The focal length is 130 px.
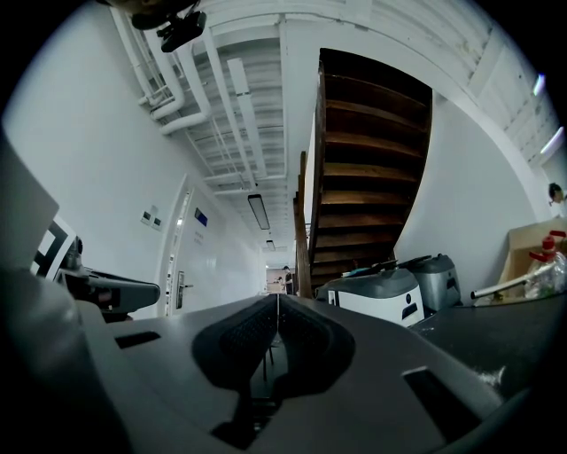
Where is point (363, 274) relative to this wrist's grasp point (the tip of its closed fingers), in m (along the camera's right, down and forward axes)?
(0.528, 0.222, 0.621)

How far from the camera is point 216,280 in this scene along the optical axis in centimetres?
169.3

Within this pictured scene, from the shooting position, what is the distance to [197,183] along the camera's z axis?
1.414 meters

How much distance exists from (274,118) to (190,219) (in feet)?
4.420

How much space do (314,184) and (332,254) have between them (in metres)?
0.975

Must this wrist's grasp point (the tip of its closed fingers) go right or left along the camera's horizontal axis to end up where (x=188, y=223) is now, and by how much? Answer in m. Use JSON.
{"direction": "left", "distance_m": 0.912}

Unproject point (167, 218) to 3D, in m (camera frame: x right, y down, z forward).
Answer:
(-0.995, -0.104, 0.981)

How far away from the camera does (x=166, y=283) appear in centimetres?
87.2

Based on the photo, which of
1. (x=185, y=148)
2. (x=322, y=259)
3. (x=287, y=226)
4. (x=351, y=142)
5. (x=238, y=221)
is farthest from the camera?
(x=287, y=226)

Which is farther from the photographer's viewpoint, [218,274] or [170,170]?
[218,274]

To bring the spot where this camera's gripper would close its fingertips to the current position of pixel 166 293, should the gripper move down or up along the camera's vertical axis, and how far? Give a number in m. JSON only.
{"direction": "down", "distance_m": 0.472}

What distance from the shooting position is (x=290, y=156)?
136.1cm

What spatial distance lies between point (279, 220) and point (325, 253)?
1767 mm

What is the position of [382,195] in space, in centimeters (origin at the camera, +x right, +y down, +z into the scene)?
(112.2, -38.0, 122.9)

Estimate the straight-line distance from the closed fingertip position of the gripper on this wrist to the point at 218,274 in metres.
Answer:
1.948

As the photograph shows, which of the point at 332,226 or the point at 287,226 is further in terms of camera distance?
the point at 287,226

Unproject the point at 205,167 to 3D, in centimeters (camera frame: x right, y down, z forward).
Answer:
(-97.7, -83.6, 154.0)

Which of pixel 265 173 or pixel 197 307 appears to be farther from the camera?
pixel 265 173

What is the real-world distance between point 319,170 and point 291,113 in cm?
55.1

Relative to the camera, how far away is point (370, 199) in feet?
3.996

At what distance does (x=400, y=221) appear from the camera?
134.1 centimetres

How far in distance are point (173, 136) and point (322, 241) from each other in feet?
6.442

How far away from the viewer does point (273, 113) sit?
107.4cm

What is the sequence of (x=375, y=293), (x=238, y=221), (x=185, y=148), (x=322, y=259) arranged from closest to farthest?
(x=375, y=293)
(x=185, y=148)
(x=322, y=259)
(x=238, y=221)

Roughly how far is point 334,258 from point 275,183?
142.6 centimetres

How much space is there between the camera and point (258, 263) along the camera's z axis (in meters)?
4.202

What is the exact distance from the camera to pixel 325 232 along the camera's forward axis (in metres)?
1.550
